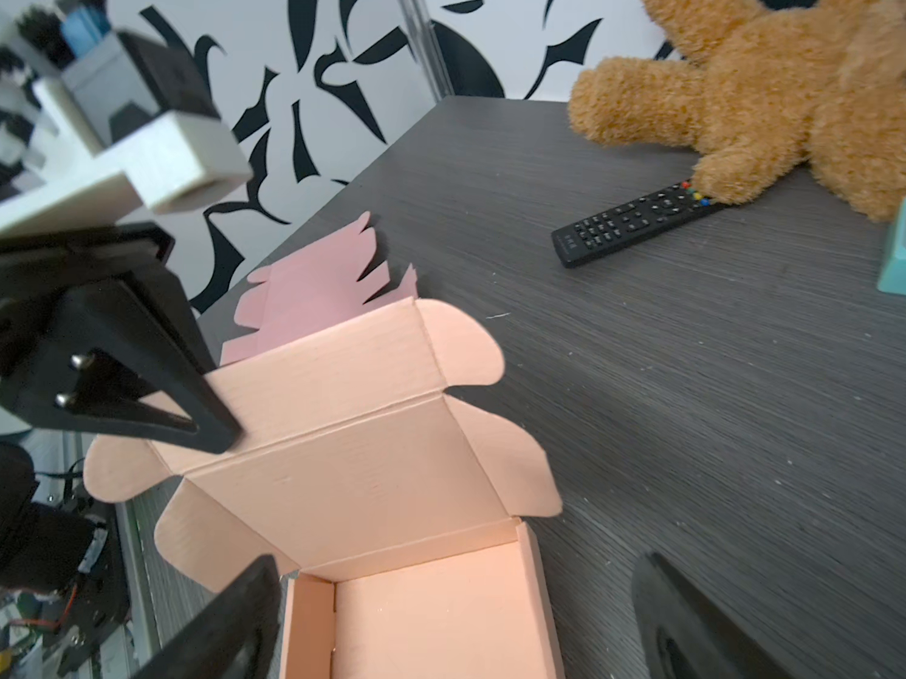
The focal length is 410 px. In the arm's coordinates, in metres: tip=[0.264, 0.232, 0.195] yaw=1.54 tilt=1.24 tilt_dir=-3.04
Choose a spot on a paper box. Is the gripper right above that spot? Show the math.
Paper box: pixel (378, 482)
Spot straight below the gripper: (578, 669)
Offset right in the picture ≈ -0.068 m
Offset up in the picture ≈ 0.063 m
Picture right, in the arm's axes = (cos(yaw), sin(yaw)) = (cos(1.54), sin(1.54)) = (0.031, 1.000)
Picture up, in the arm's axes = (-sin(yaw), cos(yaw)) = (-1.000, 0.031)
Move = offset right × picture right + offset up × picture up = -0.068 × (0.031, 1.000) + 0.063 × (-1.000, 0.031) = (-0.065, -0.066) m
New position = tip + move = (0.264, 0.232) + (-0.065, -0.066) = (0.199, 0.166) m
Distance to move = √((-0.065)² + (-0.066)²) = 0.093 m
Lined up (within 0.02 m)? 0.093 ≥ 0.02, so no
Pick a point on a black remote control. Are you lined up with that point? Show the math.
Black remote control: pixel (674, 206)
Spot straight below the gripper: (578, 669)
Offset right in the picture ≈ 0.153 m
Offset up in the picture ≈ 0.305 m
Picture right, in the arm's axes = (cos(yaw), sin(yaw)) = (cos(1.54), sin(1.54)) = (0.031, 1.000)
Picture up, in the arm's axes = (-sin(yaw), cos(yaw)) = (-1.000, 0.031)
Move = offset right × picture right + offset up × picture up = 0.153 × (0.031, 1.000) + 0.305 × (-1.000, 0.031) = (-0.300, 0.162) m
New position = tip + move = (0.264, 0.232) + (-0.300, 0.162) = (-0.036, 0.394) m
Distance to move = √((-0.300)² + 0.162²) = 0.341 m
Lined up (within 0.02 m)? 0.341 ≥ 0.02, so no
